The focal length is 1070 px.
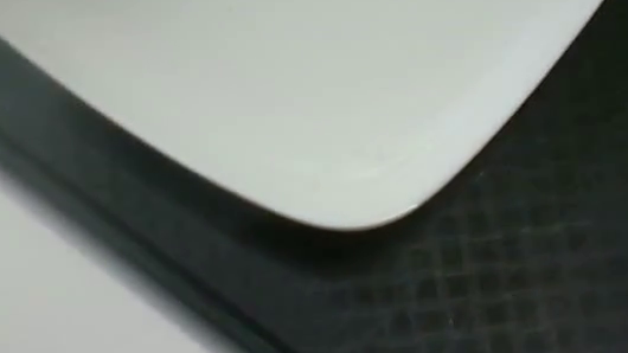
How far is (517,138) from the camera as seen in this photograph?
36.3 cm

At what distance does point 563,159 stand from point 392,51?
2.66 inches

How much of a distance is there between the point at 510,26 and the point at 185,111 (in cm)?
11.3

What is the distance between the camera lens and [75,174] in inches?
14.30

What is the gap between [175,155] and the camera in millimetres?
354

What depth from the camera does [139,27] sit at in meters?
0.378

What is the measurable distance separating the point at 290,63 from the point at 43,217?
0.324ft

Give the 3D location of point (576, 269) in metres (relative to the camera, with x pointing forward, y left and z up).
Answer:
(0.346, -0.084, -0.030)

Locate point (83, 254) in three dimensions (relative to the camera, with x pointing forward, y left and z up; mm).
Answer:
(355, 76, -26)

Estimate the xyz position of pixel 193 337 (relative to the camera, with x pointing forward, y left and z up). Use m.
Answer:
(0.343, 0.039, -0.052)

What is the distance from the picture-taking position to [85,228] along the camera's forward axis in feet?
1.174

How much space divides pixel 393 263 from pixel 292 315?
3.7 centimetres

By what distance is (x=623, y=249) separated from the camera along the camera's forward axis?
1.143 feet

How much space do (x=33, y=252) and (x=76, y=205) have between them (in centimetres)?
2.1

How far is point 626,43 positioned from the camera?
375 millimetres

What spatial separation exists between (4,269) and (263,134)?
0.318ft

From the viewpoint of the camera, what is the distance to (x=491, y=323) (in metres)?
0.340

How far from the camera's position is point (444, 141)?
34.4 cm
